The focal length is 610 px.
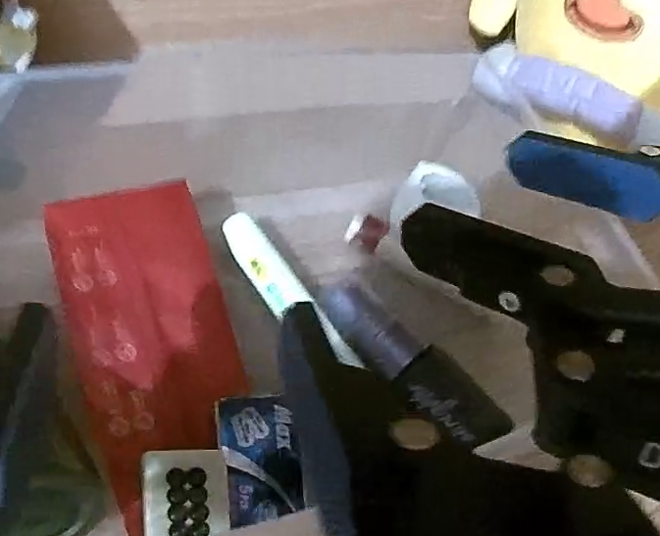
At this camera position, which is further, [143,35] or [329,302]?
[143,35]

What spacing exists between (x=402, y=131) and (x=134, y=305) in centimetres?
14.8

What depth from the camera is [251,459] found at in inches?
7.15

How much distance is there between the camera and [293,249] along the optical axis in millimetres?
256

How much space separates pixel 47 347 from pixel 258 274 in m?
0.125

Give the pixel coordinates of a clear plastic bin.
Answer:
(269, 81)

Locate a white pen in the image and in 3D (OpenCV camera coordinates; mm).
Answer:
[258, 269], at (-27, 1, 224)

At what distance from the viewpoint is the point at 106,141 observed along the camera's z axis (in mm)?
206

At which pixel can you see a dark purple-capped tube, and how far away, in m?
(417,375), 0.207 m

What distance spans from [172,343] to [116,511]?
5.9 cm

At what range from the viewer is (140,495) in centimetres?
16.5

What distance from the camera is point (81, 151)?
0.673 feet

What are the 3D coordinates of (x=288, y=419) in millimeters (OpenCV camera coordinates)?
(-12, 49, 192)

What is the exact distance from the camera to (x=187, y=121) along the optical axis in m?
0.215

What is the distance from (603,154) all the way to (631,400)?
0.100 meters

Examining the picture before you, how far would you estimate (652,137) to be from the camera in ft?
0.863

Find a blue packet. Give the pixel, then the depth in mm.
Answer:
(258,456), 183 mm

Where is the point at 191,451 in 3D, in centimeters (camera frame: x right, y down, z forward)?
(-3.8, 5.5, 16.8)

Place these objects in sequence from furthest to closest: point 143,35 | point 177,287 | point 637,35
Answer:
point 143,35 → point 637,35 → point 177,287

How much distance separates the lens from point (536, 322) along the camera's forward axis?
0.395ft

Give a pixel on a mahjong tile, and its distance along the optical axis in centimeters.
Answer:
[186,498], 16.1 centimeters

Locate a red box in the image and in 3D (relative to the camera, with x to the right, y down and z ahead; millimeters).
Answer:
(141, 299), at (-62, 11, 193)

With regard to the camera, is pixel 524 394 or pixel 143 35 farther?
pixel 143 35
